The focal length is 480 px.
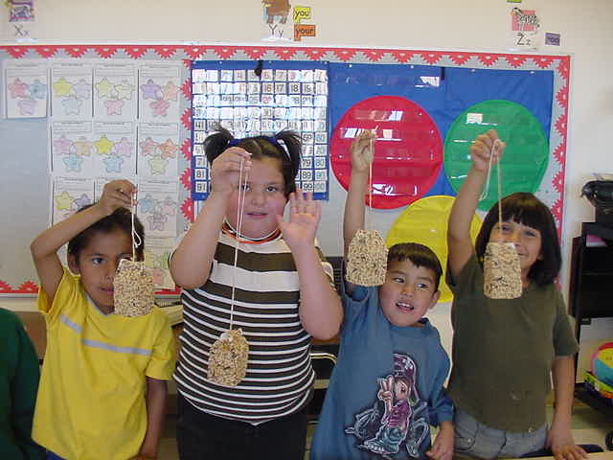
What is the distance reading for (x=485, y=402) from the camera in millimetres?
1228

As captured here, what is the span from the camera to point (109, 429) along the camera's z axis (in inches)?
44.4

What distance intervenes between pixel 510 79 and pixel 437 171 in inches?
24.3

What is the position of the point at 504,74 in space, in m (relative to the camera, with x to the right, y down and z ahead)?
(1.04, -0.82, 2.51)

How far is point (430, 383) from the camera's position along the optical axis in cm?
119

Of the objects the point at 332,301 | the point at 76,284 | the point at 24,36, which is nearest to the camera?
the point at 332,301

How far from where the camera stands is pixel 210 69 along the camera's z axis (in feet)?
7.82

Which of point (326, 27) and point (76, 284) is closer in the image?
point (76, 284)

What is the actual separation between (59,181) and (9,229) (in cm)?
36

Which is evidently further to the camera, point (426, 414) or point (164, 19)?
point (164, 19)

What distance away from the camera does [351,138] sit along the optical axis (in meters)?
2.47

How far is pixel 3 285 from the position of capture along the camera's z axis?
2.45 metres

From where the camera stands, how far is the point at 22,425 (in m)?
1.23

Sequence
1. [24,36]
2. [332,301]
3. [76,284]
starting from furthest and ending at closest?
[24,36] > [76,284] > [332,301]

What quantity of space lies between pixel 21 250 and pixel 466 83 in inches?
96.2

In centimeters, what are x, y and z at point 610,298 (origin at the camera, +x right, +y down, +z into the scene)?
(168, 38, 263)

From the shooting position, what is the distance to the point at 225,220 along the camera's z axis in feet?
3.79

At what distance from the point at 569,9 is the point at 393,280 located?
7.18ft

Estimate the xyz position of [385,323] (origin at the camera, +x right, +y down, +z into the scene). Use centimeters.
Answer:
(19, 23, 117)

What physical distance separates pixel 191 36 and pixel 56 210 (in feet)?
3.61

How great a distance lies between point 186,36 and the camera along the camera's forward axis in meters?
2.37

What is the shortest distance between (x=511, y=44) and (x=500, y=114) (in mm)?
363

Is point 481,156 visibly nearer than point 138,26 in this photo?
Yes
